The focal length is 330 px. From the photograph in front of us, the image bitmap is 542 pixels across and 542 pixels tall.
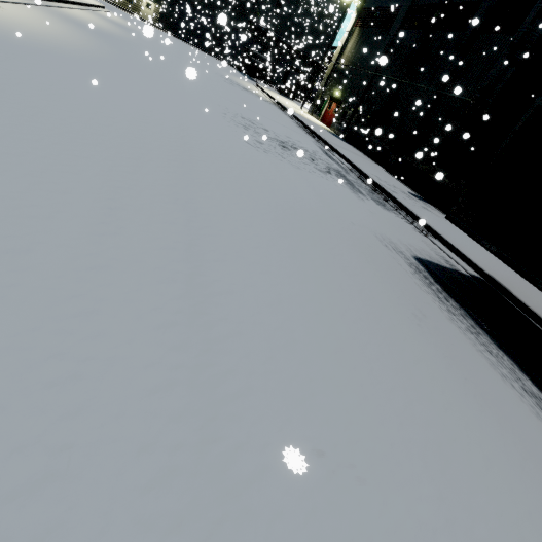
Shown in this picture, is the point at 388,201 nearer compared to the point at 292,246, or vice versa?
the point at 292,246

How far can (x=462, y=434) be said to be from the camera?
11.3 ft

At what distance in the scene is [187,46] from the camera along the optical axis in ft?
136

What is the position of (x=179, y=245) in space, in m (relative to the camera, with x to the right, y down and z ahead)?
(-1.13, -0.31, 4.09)

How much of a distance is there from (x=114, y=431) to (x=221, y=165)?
21.4 ft

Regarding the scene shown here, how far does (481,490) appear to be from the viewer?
294 centimetres

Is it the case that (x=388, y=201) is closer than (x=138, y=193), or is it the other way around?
(x=138, y=193)

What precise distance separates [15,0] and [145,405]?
1830 cm

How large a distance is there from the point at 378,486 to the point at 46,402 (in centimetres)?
243

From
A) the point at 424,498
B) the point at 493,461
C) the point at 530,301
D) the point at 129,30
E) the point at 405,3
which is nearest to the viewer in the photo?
the point at 424,498

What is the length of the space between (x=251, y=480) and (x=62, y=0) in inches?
1054

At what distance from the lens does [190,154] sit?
7.22 meters

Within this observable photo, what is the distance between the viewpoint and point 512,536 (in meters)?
2.66

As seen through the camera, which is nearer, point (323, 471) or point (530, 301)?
point (323, 471)

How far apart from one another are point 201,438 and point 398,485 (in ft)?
5.41

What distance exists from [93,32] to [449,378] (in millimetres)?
20308

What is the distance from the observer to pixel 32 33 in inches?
399

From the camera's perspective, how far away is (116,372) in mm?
2370

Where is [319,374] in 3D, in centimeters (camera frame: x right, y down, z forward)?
(49, 104, 326)

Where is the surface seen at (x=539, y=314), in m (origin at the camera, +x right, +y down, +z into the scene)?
(6.56, 1.06, 7.94)

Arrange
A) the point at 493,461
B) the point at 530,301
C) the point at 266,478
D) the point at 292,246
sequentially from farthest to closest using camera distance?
the point at 530,301, the point at 292,246, the point at 493,461, the point at 266,478

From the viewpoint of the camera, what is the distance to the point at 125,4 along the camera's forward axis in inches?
1777

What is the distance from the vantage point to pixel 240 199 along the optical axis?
633 centimetres
